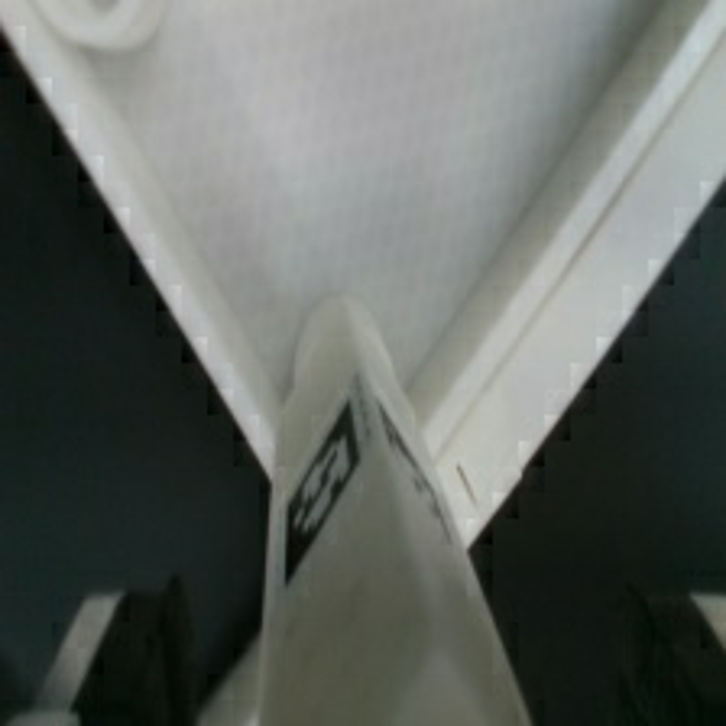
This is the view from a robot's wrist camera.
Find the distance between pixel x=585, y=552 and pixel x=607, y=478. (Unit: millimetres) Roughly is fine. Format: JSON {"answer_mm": 19}
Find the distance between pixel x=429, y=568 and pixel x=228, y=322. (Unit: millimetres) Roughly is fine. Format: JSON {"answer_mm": 113}
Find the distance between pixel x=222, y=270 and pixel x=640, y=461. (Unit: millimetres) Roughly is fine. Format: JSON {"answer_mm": 166}
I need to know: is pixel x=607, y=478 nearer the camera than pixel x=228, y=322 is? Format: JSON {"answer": false}
